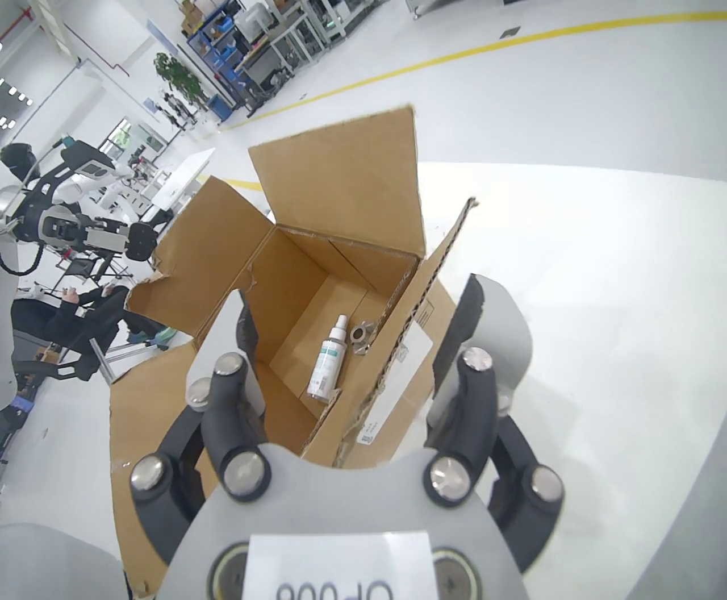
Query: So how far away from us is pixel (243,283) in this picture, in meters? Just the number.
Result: 0.452
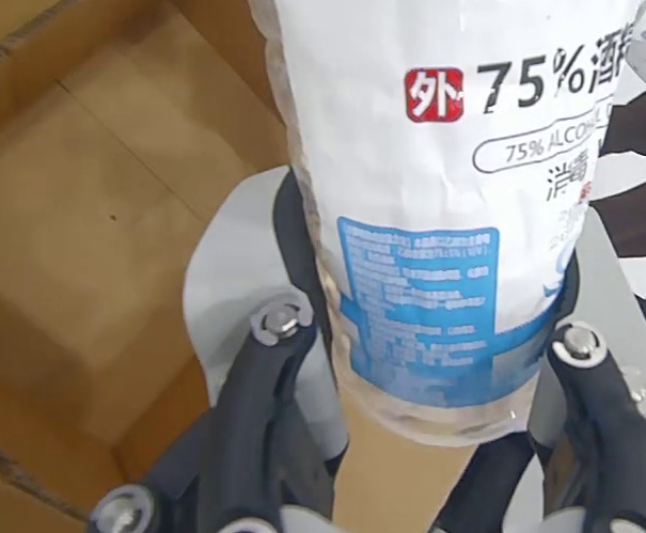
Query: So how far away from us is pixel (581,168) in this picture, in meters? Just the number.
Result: 0.077
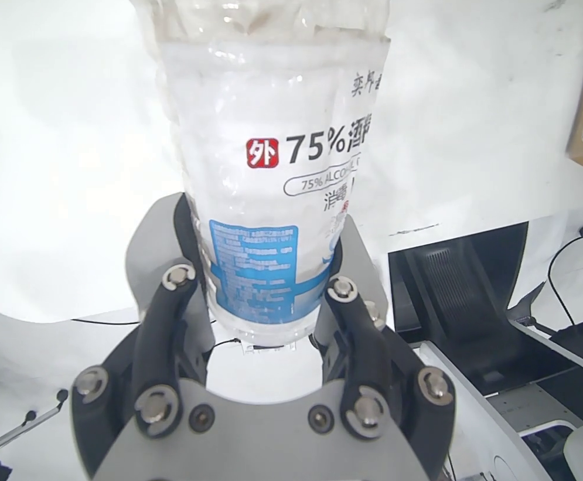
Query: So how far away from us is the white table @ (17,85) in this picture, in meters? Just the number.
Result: 0.116
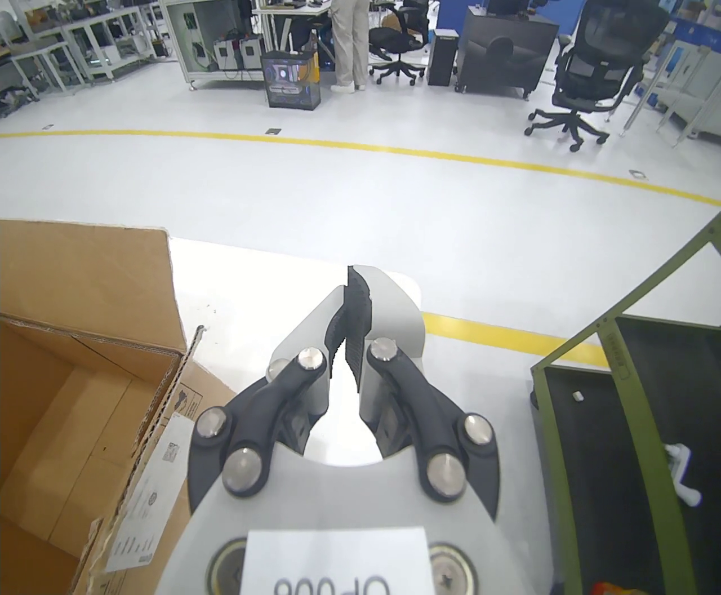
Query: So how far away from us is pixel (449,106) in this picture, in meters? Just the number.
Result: 2.595
